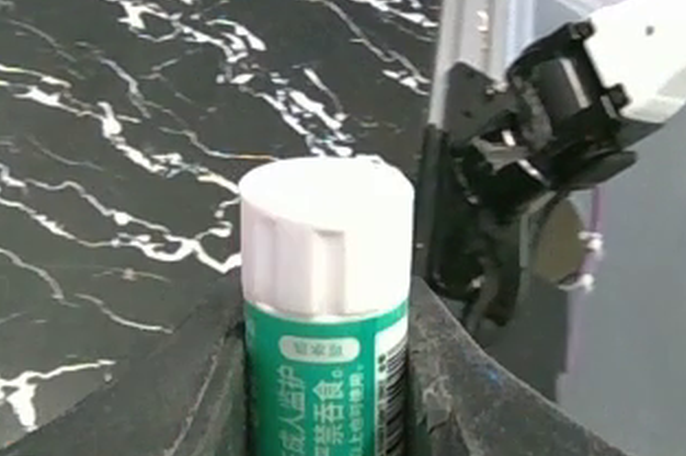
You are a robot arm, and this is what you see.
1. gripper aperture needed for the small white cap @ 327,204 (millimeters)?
Around 19 millimeters across.
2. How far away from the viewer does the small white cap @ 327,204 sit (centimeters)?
Looks like 10.1 centimeters.
